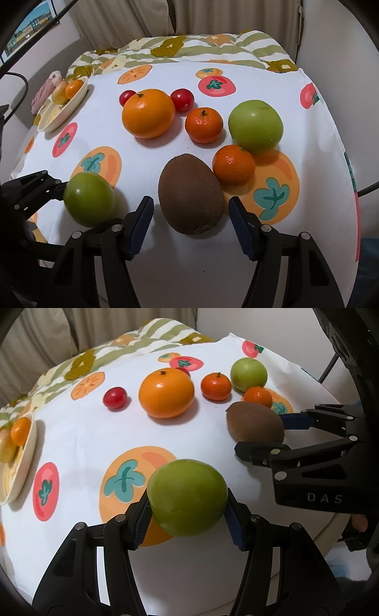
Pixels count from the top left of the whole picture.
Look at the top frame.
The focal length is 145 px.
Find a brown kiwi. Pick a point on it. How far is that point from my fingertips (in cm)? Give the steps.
Where the fingertips would meet: at (190, 201), depth: about 12.9 cm
Brown kiwi: at (191, 193), depth: about 9.5 cm
Forward = object depth - fingertip depth = 9.5 - 12.9 = -3.4 cm
Right of the fingertips: about 0.0 cm
Down from the fingertips: about -1.6 cm
Straight-line distance = sqrt(forward^2 + right^2 + down^2) = sqrt((-3.4)^2 + 0.0^2 + (-1.6)^2) = 3.8 cm
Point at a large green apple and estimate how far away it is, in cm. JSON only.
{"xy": [256, 125], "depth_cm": 10.7}
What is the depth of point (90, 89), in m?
0.285
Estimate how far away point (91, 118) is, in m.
0.217
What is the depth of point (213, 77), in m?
0.215
